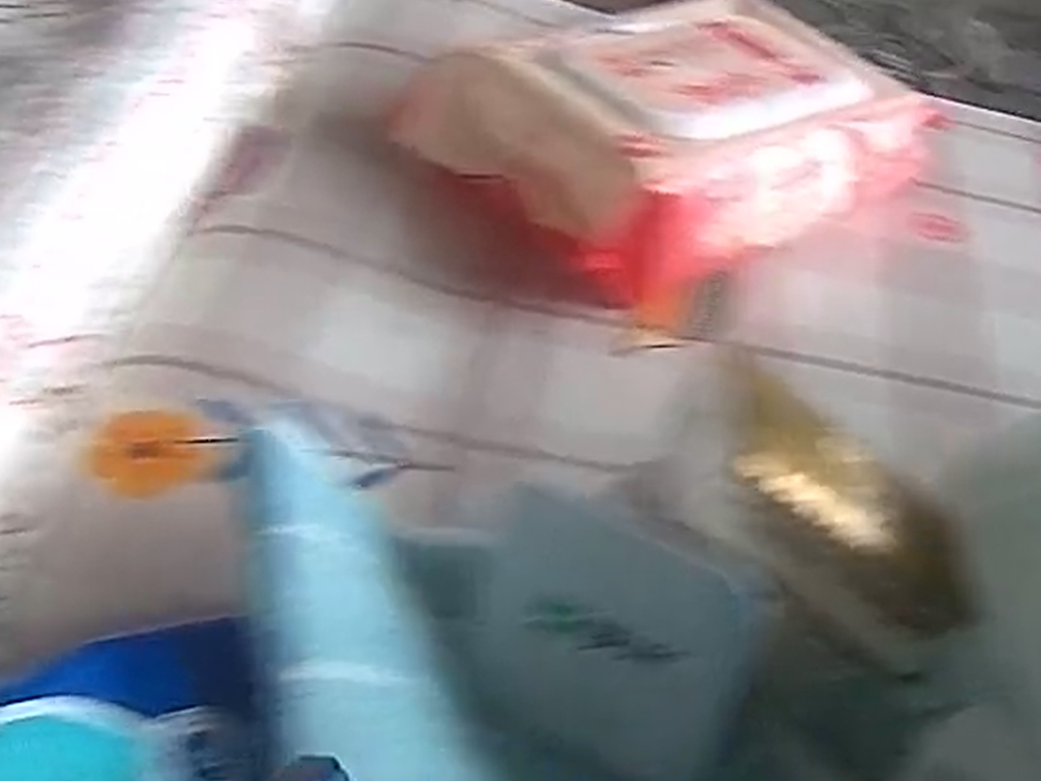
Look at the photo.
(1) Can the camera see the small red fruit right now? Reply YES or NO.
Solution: NO
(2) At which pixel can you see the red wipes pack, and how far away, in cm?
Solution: (698, 111), 49.3 cm
